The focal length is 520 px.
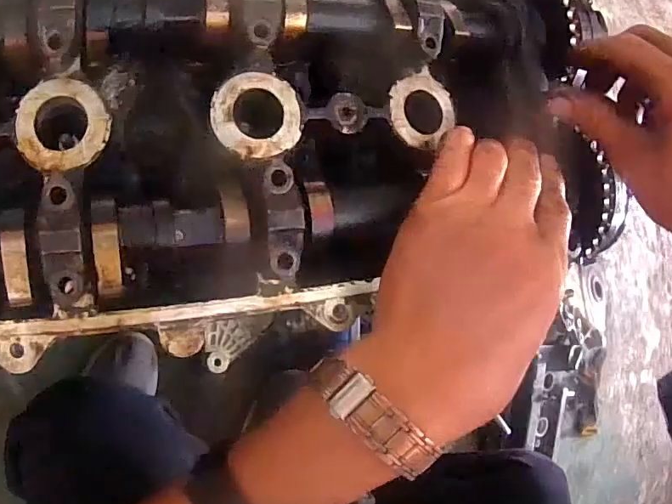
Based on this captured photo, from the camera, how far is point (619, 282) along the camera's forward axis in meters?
1.180

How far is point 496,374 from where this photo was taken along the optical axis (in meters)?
0.201

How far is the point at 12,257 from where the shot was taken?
0.164 meters

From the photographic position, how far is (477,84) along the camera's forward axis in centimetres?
27.7

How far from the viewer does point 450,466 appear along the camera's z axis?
0.444 metres

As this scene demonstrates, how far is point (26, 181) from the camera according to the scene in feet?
0.645
